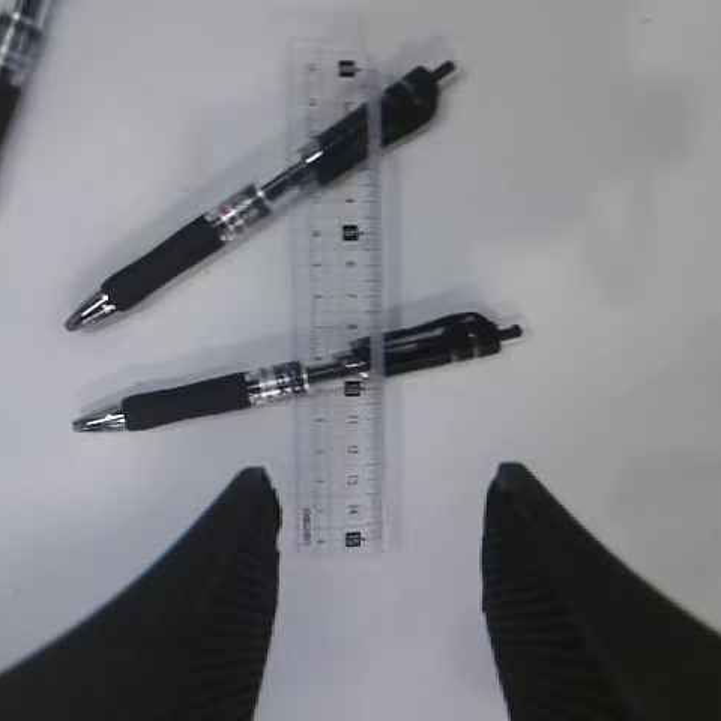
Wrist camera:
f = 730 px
the black pen at pixel <463, 337> forward distance from tips along the gripper's pointing direction: 12cm
the black pen at pixel <463, 337> horizontal offset from tool tip: 3cm right
